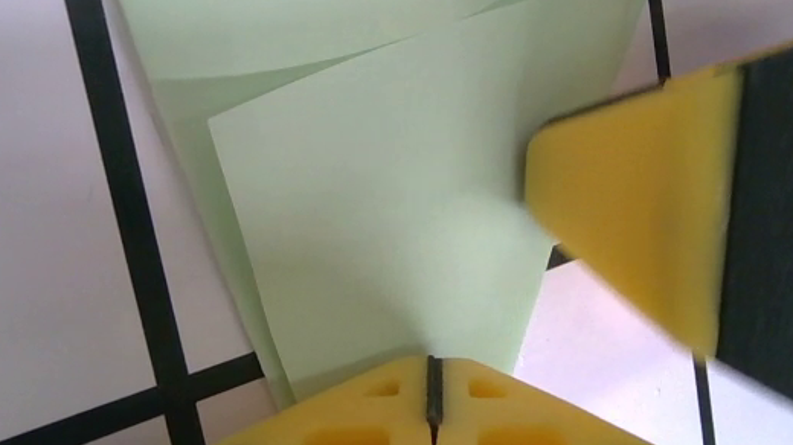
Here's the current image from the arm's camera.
In the pointing direction, the distance still to close between the jaws and the pale green paper at x=372, y=172 is 13 mm.
The Euclidean distance from the gripper fingertips to the white tile at x=40, y=325 is 55 mm.
In the gripper's frame, the pale green paper at x=372, y=172 sits relative to its pointing line, up or down, at 31 mm up.
